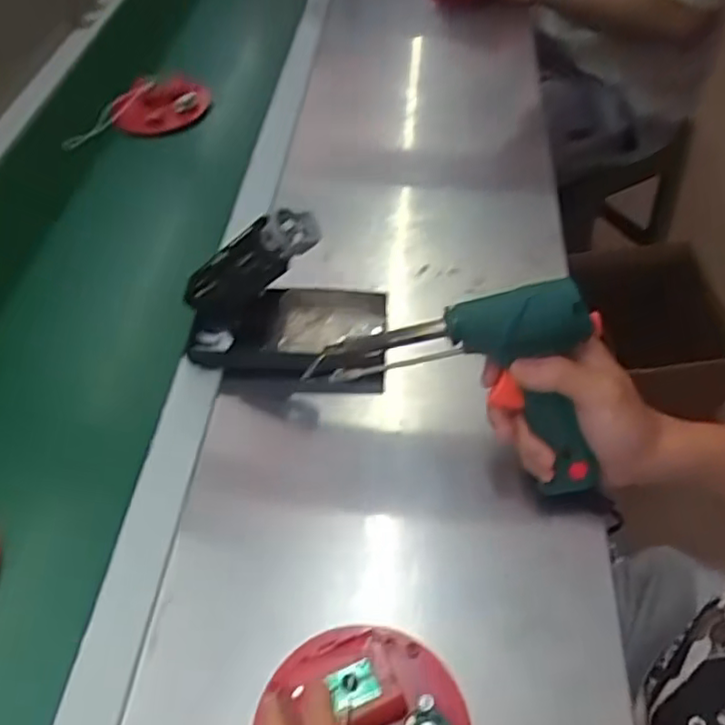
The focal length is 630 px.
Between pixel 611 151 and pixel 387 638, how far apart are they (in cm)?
95.4

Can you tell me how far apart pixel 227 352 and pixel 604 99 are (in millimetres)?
875

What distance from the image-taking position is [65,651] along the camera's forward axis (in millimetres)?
984

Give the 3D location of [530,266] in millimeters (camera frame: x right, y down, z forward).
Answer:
(168, -96, 632)

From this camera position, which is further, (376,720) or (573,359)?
(573,359)

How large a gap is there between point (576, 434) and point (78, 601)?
0.886 meters

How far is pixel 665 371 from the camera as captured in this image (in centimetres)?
100.7

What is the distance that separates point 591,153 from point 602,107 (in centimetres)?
7.6

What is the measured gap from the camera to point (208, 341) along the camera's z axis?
53.8 cm

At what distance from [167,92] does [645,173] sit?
36.94 inches

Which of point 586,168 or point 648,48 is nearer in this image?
point 648,48

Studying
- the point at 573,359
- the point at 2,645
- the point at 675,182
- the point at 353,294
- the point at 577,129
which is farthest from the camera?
the point at 675,182

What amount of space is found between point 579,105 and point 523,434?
0.821 m

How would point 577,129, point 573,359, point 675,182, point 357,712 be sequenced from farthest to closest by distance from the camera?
point 675,182
point 577,129
point 573,359
point 357,712

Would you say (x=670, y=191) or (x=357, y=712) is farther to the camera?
(x=670, y=191)

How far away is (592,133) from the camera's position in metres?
1.097

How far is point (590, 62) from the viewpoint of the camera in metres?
1.020

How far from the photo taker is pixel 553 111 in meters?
1.023

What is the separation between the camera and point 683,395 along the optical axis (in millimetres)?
1047

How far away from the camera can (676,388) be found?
1.032m

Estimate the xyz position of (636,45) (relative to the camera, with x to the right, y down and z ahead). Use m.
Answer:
(0.409, -0.472, 0.943)

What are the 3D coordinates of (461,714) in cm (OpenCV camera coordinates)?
(5.6, 20.0, 36.0)

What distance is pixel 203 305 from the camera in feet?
1.680
